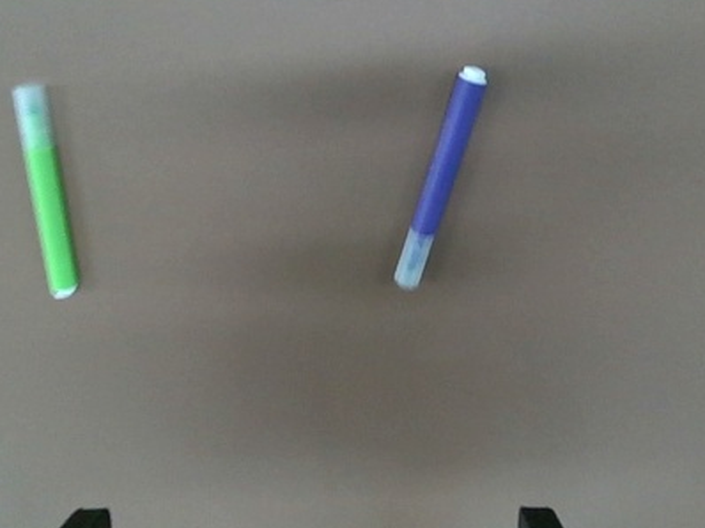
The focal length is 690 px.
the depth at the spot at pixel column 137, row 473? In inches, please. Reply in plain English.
About 20.0 inches.
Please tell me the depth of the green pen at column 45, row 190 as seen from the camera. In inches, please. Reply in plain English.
16.1 inches, roughly.
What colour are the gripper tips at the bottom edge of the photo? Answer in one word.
Black
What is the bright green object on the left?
It is a marker pen with a translucent cap.
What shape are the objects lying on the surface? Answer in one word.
Cylindrical
